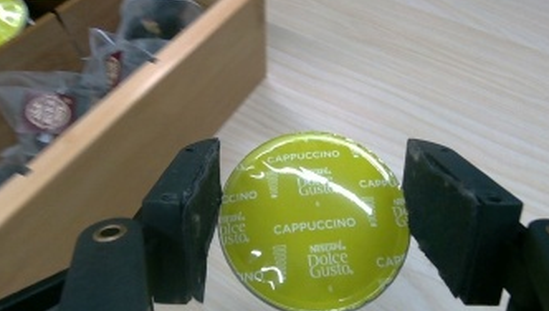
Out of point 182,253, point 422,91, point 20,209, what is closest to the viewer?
point 182,253

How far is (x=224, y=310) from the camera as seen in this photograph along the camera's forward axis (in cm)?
18.0

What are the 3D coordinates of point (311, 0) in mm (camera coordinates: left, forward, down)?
(-33, 312, -137)

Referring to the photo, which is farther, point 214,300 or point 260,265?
point 214,300

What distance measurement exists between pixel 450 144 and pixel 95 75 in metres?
0.215

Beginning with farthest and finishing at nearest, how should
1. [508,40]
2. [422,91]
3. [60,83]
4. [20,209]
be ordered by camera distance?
[508,40] > [422,91] > [60,83] > [20,209]

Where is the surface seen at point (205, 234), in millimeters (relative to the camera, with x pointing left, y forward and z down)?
(15, 81, 17)

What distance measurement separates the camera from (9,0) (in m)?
0.199

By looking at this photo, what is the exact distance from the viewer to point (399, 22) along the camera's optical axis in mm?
297

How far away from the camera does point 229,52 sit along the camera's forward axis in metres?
0.203

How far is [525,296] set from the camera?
6.3 centimetres

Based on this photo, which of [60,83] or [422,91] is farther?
[422,91]

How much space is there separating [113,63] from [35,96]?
0.035 metres

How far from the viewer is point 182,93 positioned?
0.597 feet

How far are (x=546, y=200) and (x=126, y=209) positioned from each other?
0.782 feet

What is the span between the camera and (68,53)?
202 millimetres

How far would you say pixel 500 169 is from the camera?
0.726 feet

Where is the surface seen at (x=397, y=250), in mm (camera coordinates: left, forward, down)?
(-28, 83, 22)

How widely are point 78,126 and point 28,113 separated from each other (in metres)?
0.026

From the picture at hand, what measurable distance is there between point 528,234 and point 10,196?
155mm

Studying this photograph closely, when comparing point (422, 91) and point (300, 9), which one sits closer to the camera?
point (422, 91)

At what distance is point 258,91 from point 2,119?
0.150 metres

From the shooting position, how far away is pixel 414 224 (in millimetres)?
90
